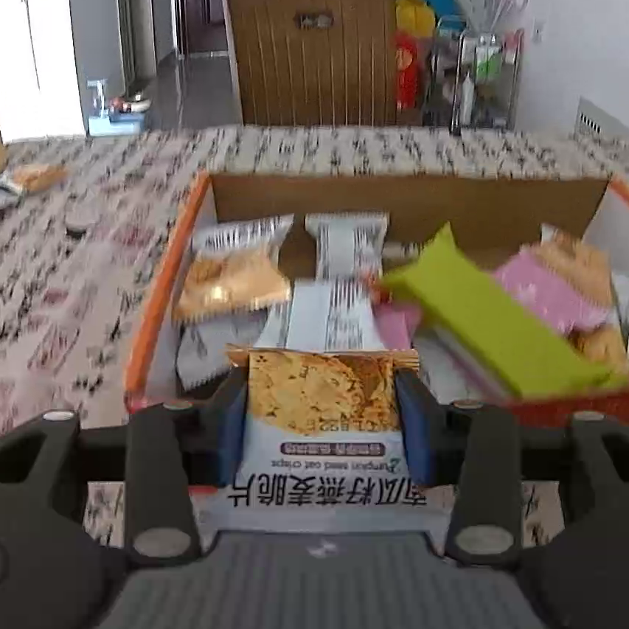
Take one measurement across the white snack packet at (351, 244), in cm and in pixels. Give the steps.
Actual span ~ 4.9 cm
Opposite edges: (316, 246), (383, 244)
Span in pixels = sqrt((383 - 316)**2 + (246 - 244)**2) = 67 px
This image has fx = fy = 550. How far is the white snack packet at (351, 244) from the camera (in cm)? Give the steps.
Depth = focal length * actual span / span in pixels = 550 * 4.9 / 67 = 40.2 cm
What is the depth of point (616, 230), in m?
0.387
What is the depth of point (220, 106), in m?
3.146
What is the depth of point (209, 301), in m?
0.270
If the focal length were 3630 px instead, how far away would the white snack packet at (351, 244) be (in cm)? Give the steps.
Depth = focal length * actual span / span in pixels = 3630 * 4.9 / 67 = 265.5 cm
